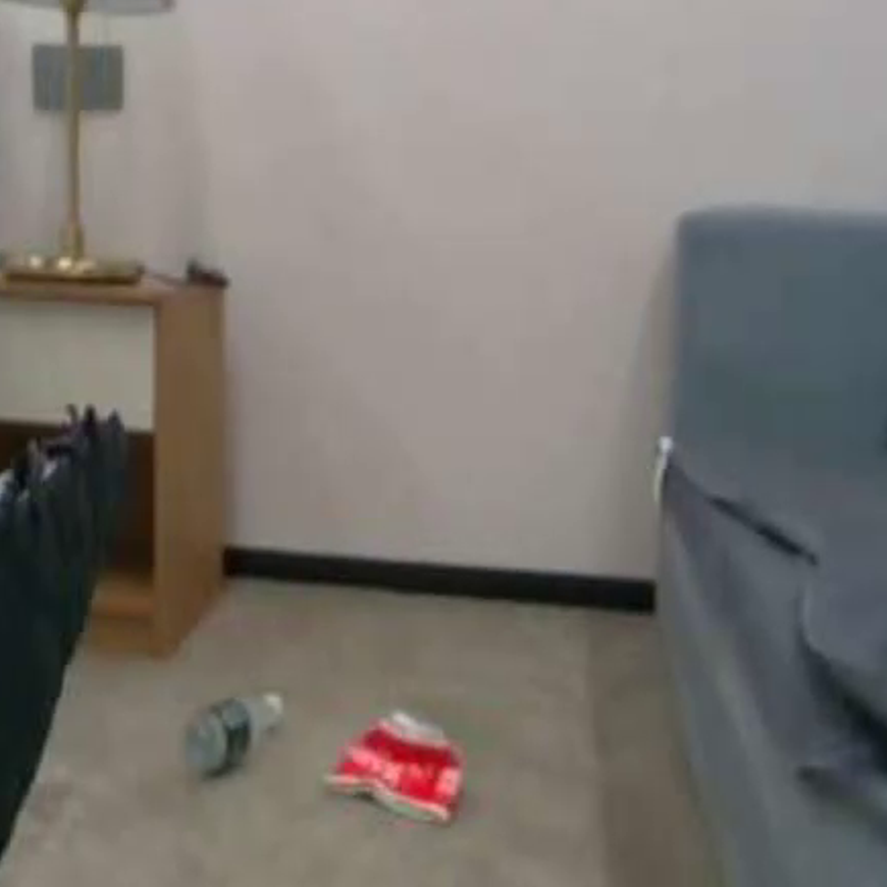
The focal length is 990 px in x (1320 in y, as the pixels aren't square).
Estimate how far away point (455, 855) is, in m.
1.145
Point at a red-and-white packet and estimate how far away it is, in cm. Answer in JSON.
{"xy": [406, 765], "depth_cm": 126.1}
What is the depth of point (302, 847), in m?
1.140
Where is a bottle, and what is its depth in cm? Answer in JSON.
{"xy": [229, 724], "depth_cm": 127.2}
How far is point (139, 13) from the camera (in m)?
1.701
